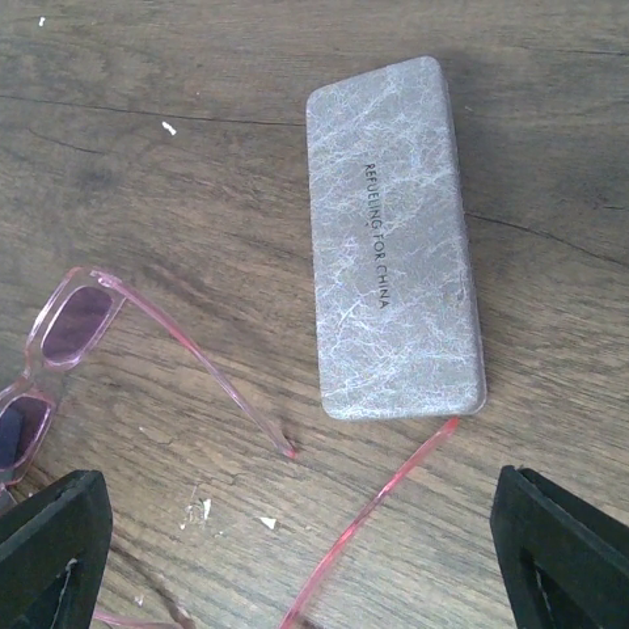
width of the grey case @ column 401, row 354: 6.6 cm
